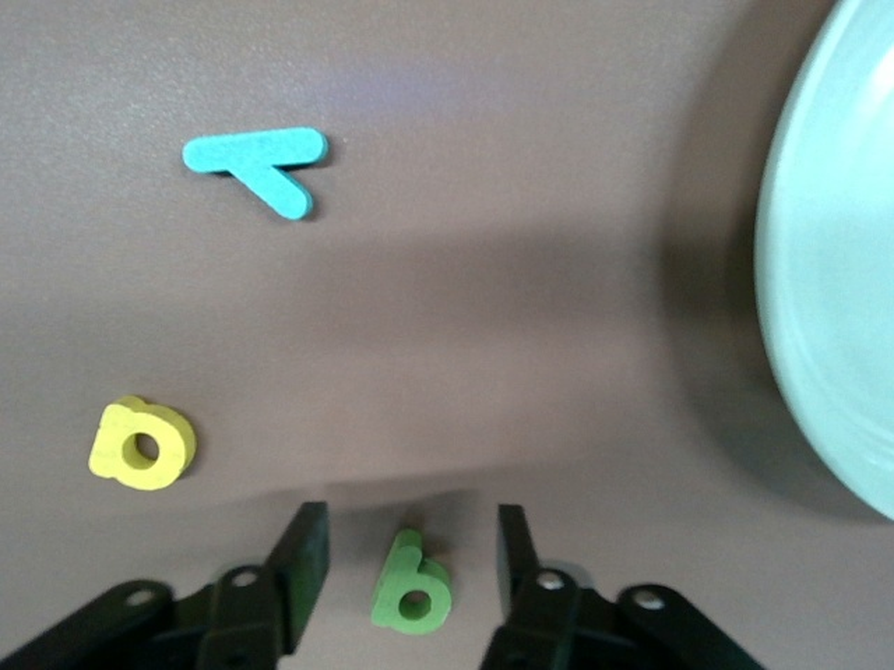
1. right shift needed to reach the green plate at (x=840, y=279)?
yep
